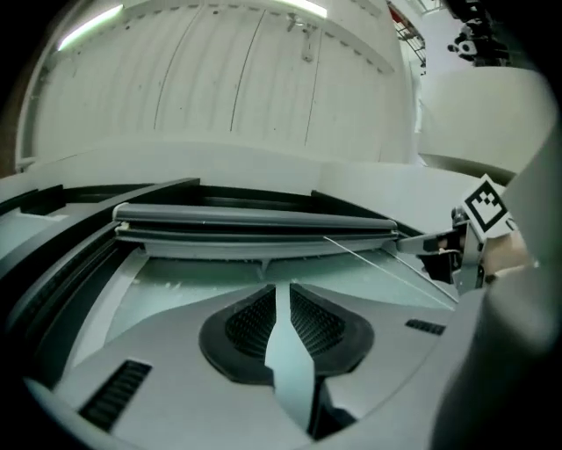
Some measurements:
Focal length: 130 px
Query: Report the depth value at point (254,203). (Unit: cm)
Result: 90.1 cm.
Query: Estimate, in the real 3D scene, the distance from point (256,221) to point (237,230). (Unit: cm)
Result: 4.0 cm.
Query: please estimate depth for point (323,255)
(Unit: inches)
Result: 14.0 in.
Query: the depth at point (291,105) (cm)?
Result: 100.5 cm.
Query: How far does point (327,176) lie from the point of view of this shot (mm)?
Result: 938 mm.
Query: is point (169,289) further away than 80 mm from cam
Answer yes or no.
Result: Yes.
